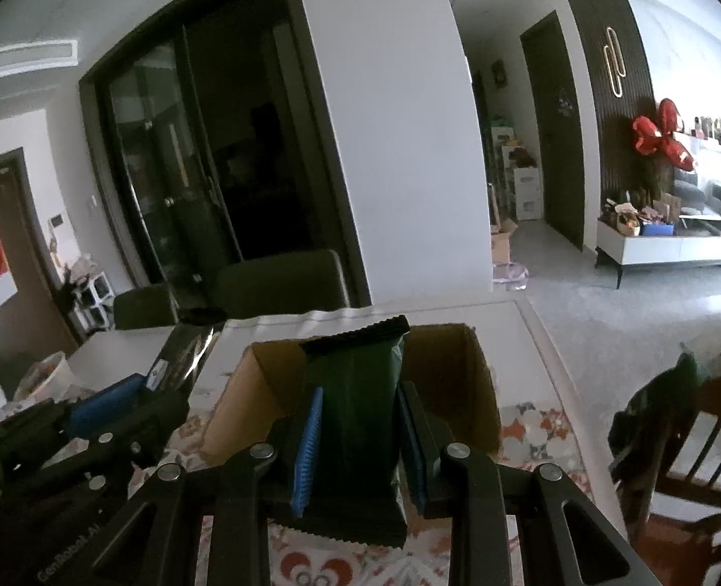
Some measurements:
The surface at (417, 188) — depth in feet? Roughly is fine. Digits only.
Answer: 4
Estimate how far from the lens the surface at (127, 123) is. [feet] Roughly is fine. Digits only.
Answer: 4
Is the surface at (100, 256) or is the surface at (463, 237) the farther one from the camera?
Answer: surface at (100, 256)
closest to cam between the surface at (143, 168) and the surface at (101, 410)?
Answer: surface at (101, 410)
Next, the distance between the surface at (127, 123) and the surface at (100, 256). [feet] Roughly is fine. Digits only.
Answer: 3
